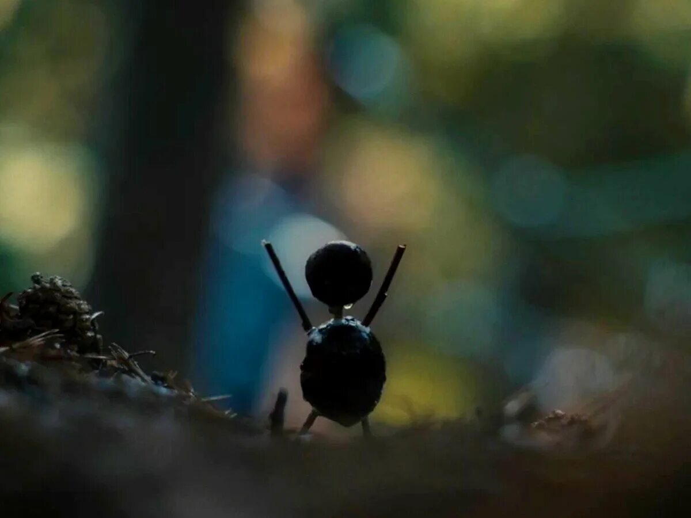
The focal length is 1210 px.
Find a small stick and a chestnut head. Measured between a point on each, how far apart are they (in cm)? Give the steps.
Small stick: at (287, 286), depth ≈ 42.6 cm
Chestnut head: at (338, 273), depth ≈ 41.6 cm
Offset across the image ≈ 1.9 cm
Depth offset = 42.6 - 41.6 = 1.0 cm
Straight-line distance = √(offset across the image² + depth offset²) = √(1.9² + 1.0²) = 2.1 cm
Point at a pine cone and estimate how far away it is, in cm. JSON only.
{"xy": [61, 313], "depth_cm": 43.1}
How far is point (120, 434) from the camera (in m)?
0.273
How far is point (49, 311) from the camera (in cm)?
43.0
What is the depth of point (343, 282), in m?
0.417
